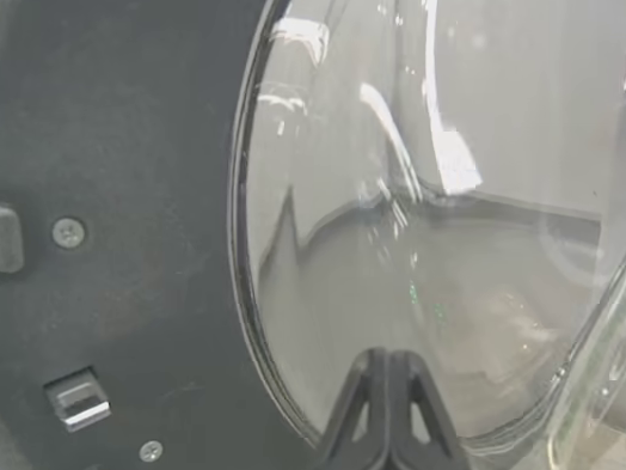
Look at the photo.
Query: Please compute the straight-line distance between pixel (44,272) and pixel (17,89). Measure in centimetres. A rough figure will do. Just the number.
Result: 4
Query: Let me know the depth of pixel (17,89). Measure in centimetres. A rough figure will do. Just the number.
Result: 12
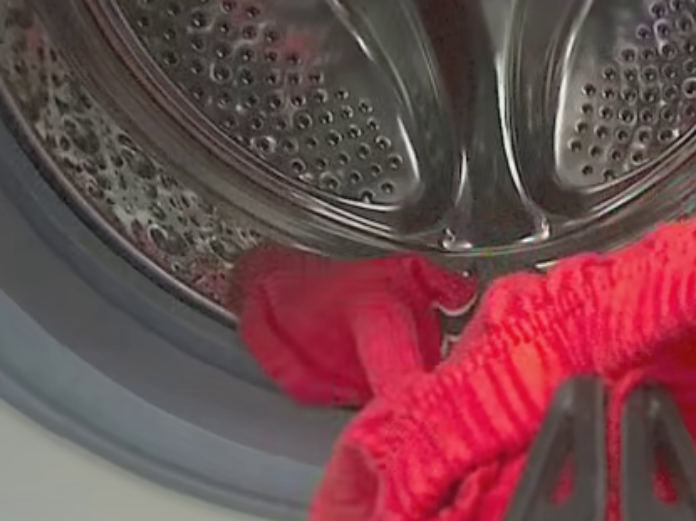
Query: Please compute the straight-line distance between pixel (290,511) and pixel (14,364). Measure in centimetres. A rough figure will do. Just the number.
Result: 9
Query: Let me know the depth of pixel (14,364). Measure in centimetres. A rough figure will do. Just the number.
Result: 25
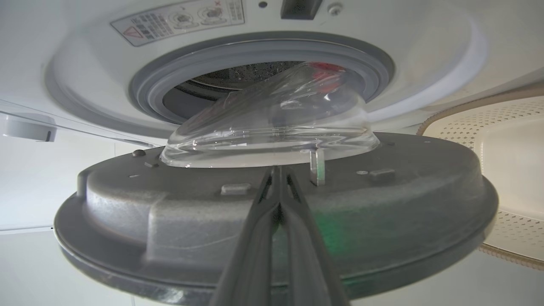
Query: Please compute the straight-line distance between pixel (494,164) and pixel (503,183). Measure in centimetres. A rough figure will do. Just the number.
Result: 4
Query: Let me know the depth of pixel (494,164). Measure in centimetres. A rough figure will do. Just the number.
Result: 36
